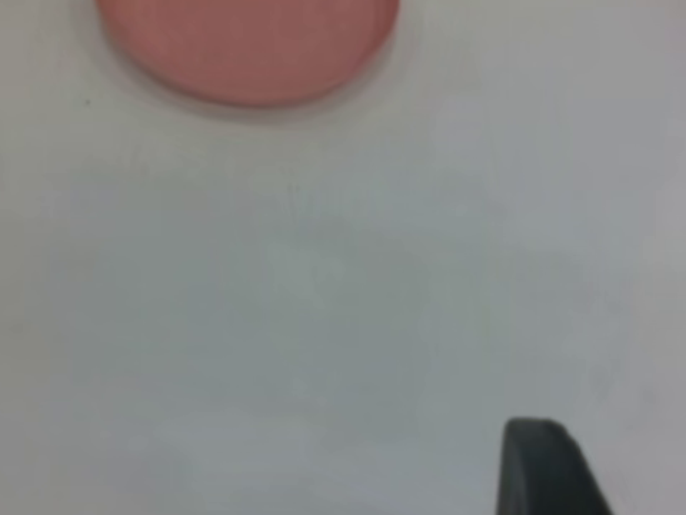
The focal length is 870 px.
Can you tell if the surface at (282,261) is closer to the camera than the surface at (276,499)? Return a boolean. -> false
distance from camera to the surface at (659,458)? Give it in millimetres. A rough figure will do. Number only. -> 460
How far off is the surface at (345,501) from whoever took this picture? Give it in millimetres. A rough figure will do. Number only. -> 427
